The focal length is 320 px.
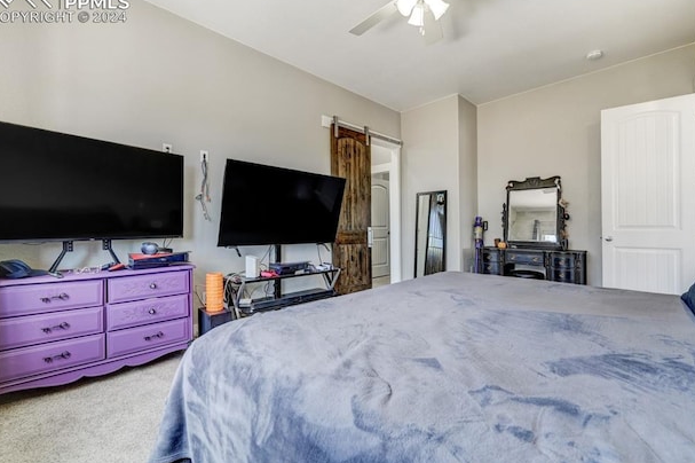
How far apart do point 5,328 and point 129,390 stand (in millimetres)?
743

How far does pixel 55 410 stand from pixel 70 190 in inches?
51.6

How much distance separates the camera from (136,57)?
103 inches

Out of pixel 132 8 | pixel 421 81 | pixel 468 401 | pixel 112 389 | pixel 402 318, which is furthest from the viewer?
pixel 421 81

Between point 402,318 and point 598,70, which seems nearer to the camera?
point 402,318

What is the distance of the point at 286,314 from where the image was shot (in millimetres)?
1290

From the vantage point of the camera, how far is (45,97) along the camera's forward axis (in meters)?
2.24

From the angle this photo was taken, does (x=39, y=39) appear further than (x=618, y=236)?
No

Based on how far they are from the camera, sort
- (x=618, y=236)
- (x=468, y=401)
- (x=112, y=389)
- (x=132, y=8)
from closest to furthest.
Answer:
(x=468, y=401) → (x=112, y=389) → (x=132, y=8) → (x=618, y=236)

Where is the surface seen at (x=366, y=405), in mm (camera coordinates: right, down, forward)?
(41, 361, 675)

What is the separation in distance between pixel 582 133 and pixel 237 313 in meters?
4.31

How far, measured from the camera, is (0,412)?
1.83 meters

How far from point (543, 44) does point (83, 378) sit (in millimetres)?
4777

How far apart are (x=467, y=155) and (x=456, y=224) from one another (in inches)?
39.8

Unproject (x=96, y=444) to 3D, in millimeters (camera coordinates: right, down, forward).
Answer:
(-1183, 1002, 1554)

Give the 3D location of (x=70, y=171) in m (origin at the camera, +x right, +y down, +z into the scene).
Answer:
(-1.80, -0.39, 2.12)

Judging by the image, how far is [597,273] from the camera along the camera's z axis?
12.1 ft

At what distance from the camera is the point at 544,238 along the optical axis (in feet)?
13.0

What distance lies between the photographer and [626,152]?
10.6ft

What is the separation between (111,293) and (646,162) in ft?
15.6

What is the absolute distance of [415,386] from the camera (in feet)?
2.41

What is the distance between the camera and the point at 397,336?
3.49 ft

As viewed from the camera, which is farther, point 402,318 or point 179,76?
point 179,76
